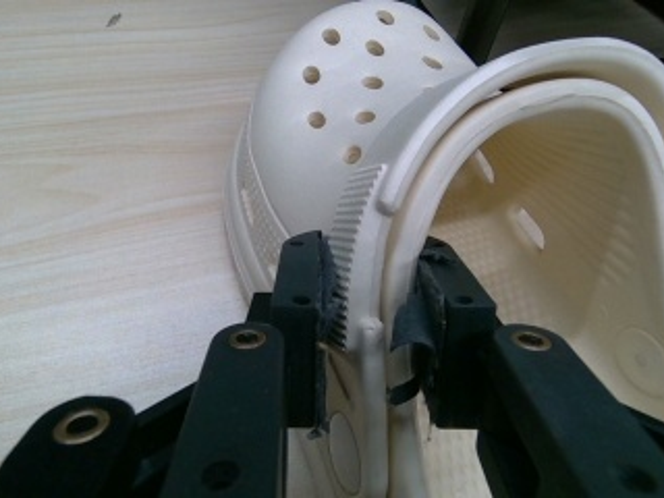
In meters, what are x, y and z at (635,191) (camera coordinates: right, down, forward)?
(0.082, -0.015, 0.121)

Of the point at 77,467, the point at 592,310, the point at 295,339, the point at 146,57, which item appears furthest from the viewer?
the point at 146,57

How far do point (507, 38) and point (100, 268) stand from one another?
0.939ft

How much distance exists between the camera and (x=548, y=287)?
17.4cm

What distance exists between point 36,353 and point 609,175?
0.192 metres

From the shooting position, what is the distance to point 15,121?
216 mm

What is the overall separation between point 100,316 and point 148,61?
6.27 inches

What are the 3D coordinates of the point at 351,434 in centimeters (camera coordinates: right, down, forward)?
(0.4, 3.8, 9.3)

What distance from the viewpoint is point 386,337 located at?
0.298ft

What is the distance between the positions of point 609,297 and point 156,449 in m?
0.145

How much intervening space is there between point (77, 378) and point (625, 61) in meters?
0.180

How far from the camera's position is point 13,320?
0.160 m

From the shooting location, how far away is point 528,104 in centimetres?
9.5

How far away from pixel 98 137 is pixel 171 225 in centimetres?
6.7

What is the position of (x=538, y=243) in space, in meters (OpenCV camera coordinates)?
(0.081, -0.002, 0.177)

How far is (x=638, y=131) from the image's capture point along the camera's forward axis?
0.355ft

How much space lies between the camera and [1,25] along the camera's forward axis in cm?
25.8

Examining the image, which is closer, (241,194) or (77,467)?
(77,467)

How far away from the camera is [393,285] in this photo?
0.302 feet

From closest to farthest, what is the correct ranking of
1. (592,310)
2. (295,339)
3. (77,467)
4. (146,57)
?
(77,467), (295,339), (592,310), (146,57)

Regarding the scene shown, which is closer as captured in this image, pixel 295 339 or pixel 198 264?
pixel 295 339

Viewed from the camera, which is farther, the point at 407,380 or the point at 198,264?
the point at 198,264

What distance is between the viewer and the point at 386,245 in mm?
92
